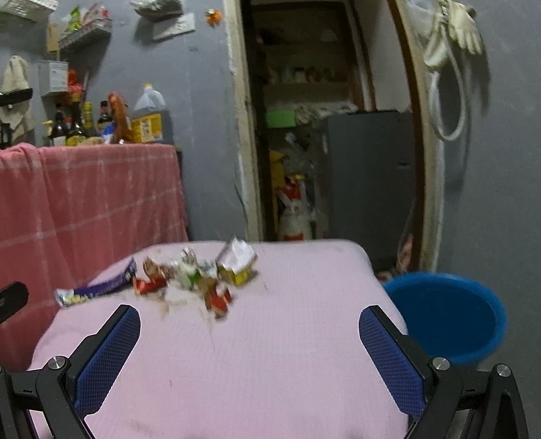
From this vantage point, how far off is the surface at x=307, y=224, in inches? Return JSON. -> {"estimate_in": 74.0}
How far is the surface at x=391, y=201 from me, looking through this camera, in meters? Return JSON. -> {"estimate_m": 1.263}
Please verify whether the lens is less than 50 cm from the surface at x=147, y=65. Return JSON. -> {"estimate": false}
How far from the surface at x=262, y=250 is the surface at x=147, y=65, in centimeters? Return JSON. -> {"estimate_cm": 86.2}
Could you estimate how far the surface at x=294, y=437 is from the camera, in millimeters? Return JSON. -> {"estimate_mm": 129}
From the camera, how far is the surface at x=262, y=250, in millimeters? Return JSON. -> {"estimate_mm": 490}
